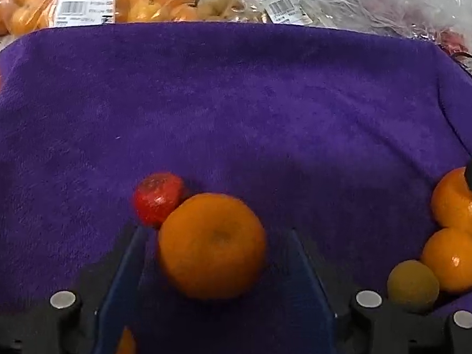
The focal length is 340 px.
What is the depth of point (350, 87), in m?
0.240
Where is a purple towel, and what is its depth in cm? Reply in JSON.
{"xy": [333, 131], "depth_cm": 20.6}
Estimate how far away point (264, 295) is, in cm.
13.2
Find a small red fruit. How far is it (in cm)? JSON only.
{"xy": [160, 193], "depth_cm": 13.7}
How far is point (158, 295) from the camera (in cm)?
12.6
